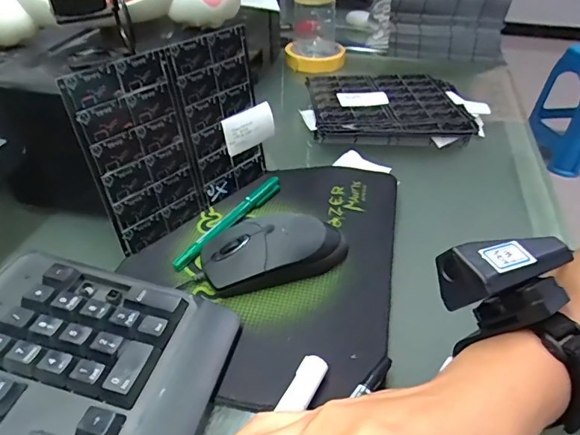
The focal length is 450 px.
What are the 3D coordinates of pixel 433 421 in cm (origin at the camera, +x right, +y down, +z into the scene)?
(5.5, 7.8, 16.9)

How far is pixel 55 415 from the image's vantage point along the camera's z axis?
8.97 inches

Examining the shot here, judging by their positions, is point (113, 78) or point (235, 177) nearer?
point (113, 78)

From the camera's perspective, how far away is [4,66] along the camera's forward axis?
344 mm

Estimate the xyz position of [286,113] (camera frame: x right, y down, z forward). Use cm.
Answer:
(-0.5, -16.7, 72.1)

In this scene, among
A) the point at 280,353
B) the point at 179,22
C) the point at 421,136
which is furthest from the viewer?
the point at 421,136

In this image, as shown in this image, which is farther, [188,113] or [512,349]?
[188,113]

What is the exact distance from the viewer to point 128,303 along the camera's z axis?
0.280 meters

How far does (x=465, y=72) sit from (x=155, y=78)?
57.0cm

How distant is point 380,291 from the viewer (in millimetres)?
329

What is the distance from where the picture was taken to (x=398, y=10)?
68.2 centimetres

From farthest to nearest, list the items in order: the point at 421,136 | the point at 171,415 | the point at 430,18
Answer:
the point at 430,18
the point at 421,136
the point at 171,415

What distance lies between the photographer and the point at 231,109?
15.56 inches

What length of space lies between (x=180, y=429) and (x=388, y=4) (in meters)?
0.692

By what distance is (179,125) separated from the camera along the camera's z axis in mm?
359

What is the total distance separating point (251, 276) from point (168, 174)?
0.378ft

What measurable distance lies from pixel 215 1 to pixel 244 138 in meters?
0.125

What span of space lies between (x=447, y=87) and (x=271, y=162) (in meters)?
0.303

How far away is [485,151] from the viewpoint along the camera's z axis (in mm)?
503

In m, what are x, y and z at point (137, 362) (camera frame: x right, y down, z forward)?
(-0.085, 0.081, 0.248)

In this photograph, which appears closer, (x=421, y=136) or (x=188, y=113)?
(x=188, y=113)

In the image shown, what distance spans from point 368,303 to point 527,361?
125 mm

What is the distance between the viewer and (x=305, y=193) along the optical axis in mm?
419
